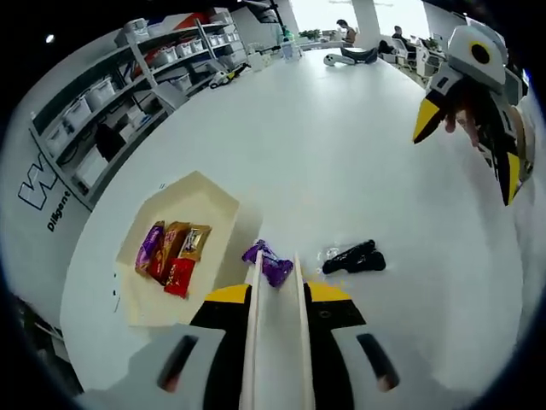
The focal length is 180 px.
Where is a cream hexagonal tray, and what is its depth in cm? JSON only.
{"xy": [183, 205], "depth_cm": 23.1}
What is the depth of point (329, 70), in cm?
50.5
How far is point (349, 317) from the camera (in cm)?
6.3
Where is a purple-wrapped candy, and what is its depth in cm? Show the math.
Pixel: (267, 262)
Endpoints: (251, 247), (286, 278)
Apparent size = sqrt((286 - 251)**2 + (278 - 247)**2) = 47 px
Physical size ~ 4.1 cm
Distance = focal length * physical size / apparent size = 180 * 4.1 / 47 = 15.7 cm
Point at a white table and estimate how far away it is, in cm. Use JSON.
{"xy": [340, 154], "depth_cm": 21.5}
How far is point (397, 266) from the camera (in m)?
0.119
